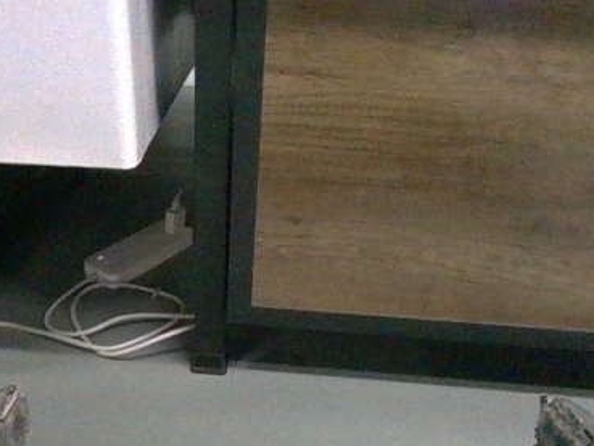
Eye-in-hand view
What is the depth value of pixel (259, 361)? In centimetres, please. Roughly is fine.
About 87 cm from the camera.

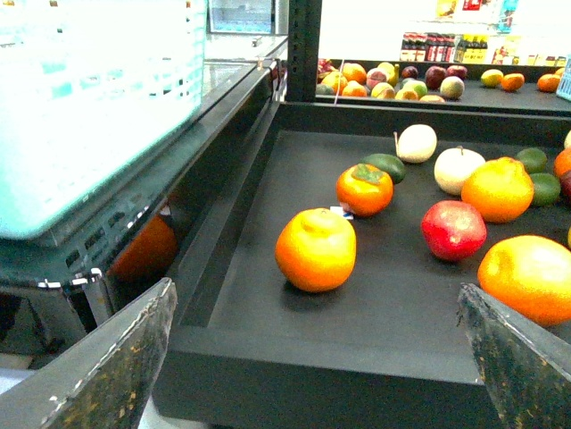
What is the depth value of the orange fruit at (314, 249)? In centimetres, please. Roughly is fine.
About 39 cm from the camera.

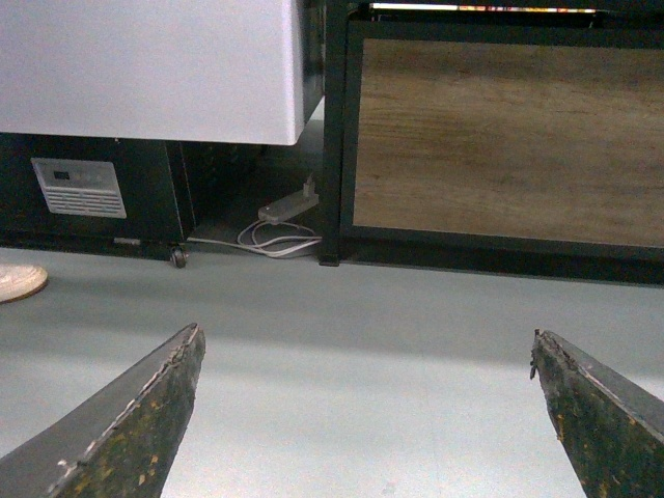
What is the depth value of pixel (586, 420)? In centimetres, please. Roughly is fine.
About 8 cm from the camera.

